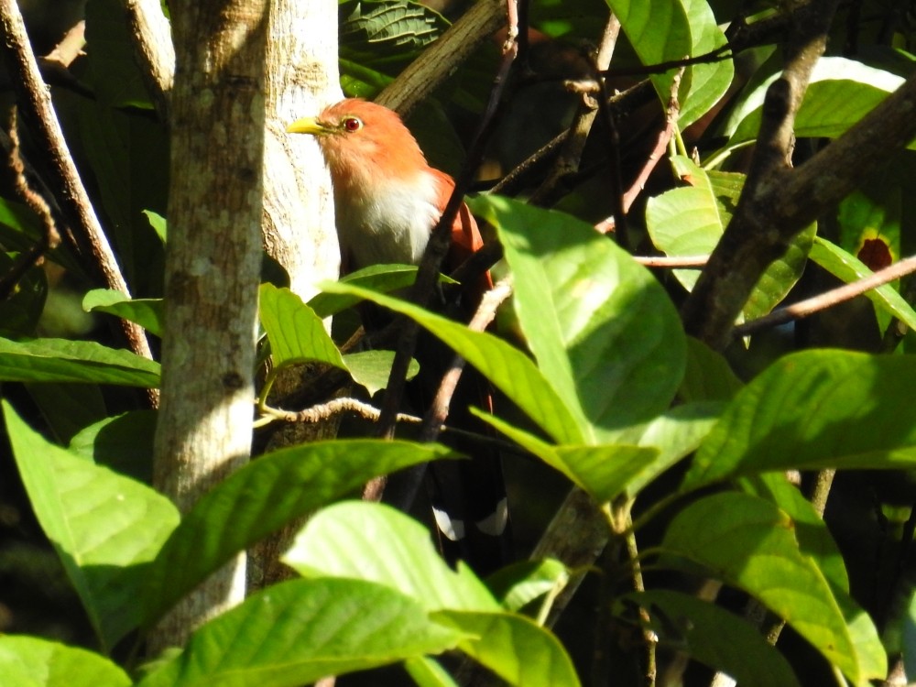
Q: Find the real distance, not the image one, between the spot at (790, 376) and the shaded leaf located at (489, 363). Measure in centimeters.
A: Around 17 centimeters, point to point.
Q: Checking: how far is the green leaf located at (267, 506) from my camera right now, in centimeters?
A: It's roughly 92 centimeters from the lens.
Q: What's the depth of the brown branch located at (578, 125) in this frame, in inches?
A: Around 51 inches.
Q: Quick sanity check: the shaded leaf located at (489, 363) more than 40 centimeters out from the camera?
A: Yes
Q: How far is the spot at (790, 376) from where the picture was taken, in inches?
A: 36 inches or so.
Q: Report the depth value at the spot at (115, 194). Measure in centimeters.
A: Its depth is about 143 centimeters.
